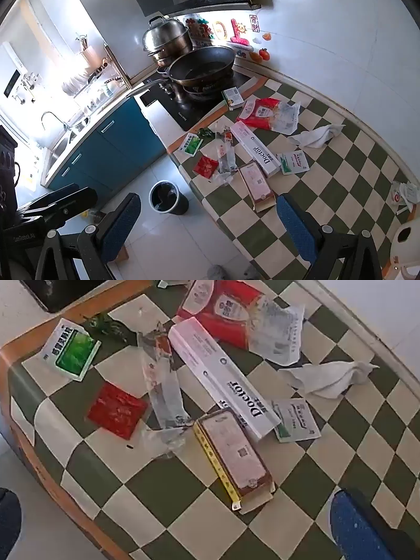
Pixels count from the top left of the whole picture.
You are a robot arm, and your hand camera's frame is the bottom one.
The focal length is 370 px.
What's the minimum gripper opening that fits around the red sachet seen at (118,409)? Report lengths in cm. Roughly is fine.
7 centimeters
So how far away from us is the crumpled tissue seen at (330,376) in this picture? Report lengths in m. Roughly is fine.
0.62 meters
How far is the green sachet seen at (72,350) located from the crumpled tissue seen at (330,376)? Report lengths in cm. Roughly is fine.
44 centimeters
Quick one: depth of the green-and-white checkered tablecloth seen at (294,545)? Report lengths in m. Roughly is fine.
0.46 meters
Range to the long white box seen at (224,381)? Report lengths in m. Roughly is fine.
0.53 meters
